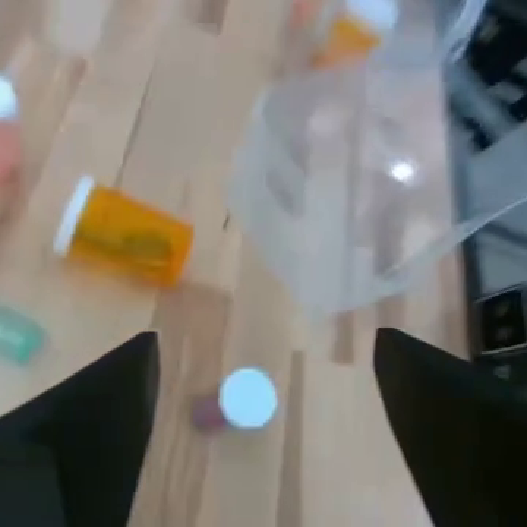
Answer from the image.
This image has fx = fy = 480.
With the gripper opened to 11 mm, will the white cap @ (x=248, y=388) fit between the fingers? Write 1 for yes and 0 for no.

0

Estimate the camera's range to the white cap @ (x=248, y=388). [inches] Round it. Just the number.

8

